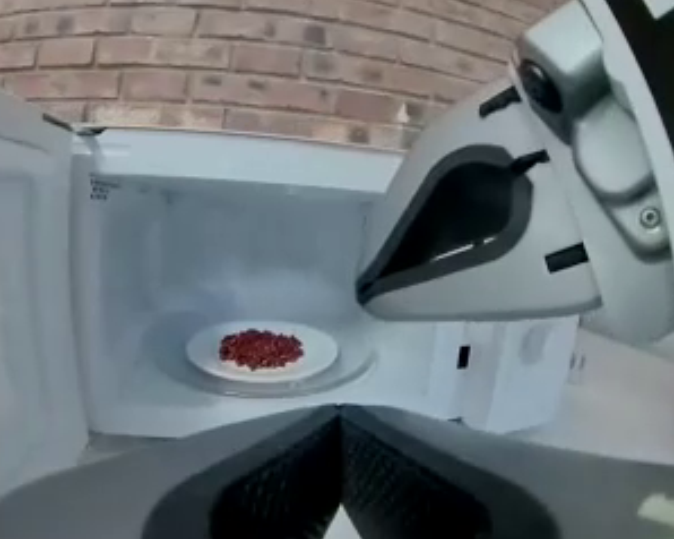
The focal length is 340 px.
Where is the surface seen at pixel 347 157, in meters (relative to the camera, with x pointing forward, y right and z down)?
(0.235, 0.007, -0.080)

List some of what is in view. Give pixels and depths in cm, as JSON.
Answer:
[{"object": "plate", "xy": [263, 349], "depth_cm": 33.2}]

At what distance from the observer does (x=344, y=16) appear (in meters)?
0.510

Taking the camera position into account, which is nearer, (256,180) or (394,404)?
(256,180)

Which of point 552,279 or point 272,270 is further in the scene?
point 272,270

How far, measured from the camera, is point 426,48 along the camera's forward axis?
549 millimetres

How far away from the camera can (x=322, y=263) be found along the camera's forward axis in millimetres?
518

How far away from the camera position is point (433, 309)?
125 millimetres

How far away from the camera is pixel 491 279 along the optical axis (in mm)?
109

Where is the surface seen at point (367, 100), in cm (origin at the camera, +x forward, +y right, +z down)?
(54.6, 5.2, -29.1)

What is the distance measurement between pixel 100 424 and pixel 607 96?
35.0 centimetres

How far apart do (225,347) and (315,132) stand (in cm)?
38.0

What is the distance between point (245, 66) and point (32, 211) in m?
0.458

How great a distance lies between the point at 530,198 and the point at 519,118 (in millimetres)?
29

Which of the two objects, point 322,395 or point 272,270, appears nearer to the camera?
point 322,395

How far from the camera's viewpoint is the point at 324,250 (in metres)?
0.516

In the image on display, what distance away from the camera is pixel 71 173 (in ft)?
0.625

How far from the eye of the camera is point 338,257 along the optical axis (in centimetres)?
51.9
